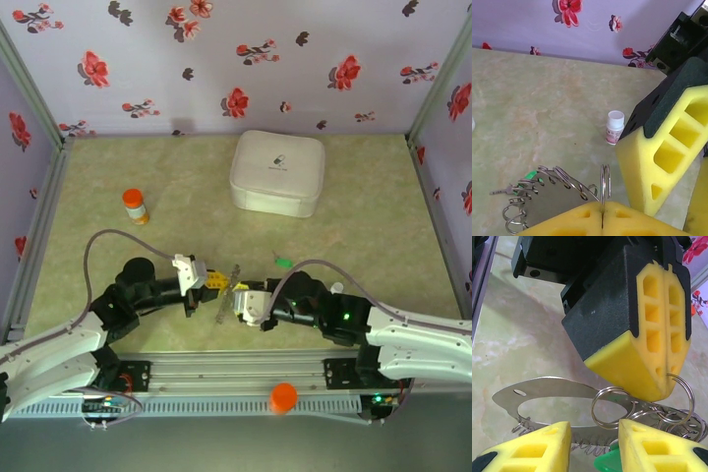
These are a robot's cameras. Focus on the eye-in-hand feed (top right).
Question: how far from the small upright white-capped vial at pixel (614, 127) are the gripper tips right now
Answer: 11.7 in

